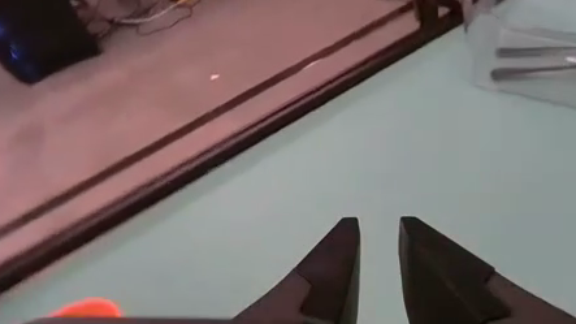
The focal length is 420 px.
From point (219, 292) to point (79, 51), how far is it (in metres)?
2.568

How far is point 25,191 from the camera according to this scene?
1.867 meters

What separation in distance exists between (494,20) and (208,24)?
7.312ft

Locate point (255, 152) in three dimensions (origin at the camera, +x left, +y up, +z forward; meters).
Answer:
(0.036, 0.010, 0.492)

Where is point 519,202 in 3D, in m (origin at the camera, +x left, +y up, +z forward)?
(-0.212, -0.037, 0.363)

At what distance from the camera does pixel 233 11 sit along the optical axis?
258.3cm

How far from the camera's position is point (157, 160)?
1.807m

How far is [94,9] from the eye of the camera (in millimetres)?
2739

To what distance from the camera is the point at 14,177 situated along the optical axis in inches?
77.00

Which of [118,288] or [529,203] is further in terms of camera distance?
[118,288]

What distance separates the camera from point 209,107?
197.6 centimetres

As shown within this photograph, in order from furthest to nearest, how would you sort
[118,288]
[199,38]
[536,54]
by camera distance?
[199,38] > [536,54] > [118,288]

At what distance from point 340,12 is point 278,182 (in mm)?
2073

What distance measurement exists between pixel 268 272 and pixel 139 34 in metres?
2.576

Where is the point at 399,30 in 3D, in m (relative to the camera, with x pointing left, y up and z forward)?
(-0.567, 0.664, 2.070)

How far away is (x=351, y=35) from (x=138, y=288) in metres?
1.940

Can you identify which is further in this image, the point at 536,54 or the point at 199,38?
the point at 199,38

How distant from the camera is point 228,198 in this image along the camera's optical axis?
45.4 cm

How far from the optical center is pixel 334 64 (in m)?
1.991

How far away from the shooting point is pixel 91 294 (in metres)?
0.414

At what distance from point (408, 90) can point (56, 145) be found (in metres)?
1.958

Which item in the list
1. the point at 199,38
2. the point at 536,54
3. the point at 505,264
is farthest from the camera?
the point at 199,38
